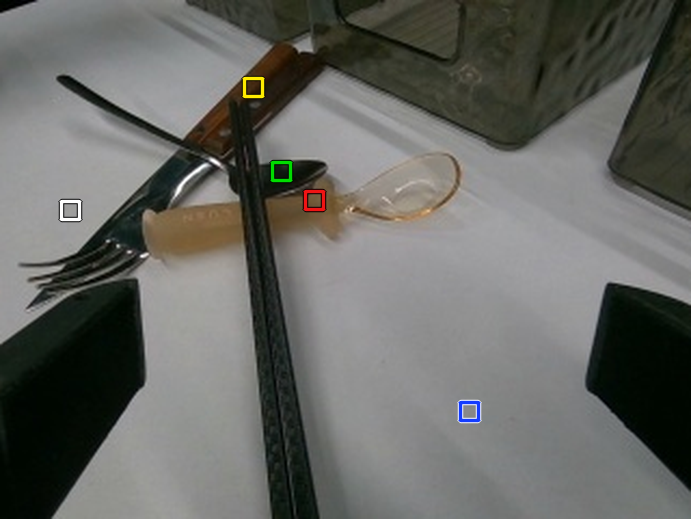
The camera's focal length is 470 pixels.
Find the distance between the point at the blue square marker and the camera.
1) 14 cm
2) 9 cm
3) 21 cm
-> 1
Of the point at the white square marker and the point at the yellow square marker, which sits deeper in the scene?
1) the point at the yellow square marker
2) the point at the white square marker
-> 1
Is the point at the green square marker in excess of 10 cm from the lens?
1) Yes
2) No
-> 1
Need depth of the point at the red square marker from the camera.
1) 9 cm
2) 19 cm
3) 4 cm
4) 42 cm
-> 2
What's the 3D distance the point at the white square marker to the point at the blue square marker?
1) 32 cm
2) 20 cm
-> 2
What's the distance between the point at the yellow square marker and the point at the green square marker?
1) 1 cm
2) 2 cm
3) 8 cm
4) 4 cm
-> 3
